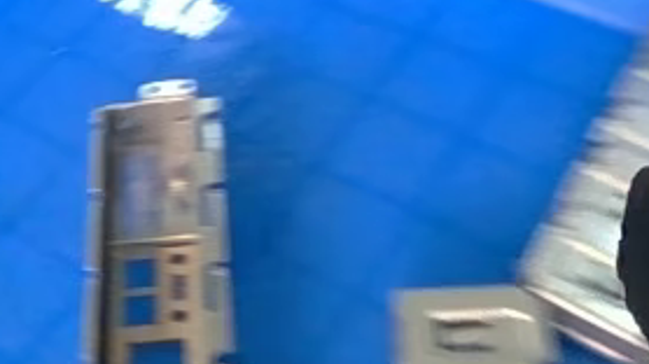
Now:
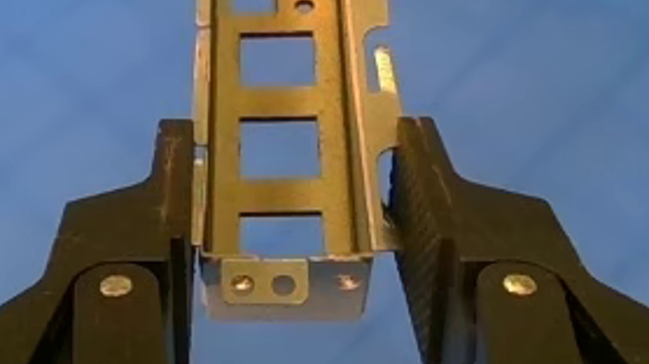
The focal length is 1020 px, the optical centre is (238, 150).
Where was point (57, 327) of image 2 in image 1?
on the gripper
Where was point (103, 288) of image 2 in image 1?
on the gripper
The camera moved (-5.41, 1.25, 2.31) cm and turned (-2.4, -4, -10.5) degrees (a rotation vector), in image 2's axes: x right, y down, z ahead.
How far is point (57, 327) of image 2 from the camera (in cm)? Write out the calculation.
In image 1: it moves with the camera, so can't triangulate
Estimated depth ≈ 11.9 cm
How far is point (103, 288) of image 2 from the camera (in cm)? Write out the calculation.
In image 1: it moves with the camera, so can't triangulate
Estimated depth ≈ 11.9 cm
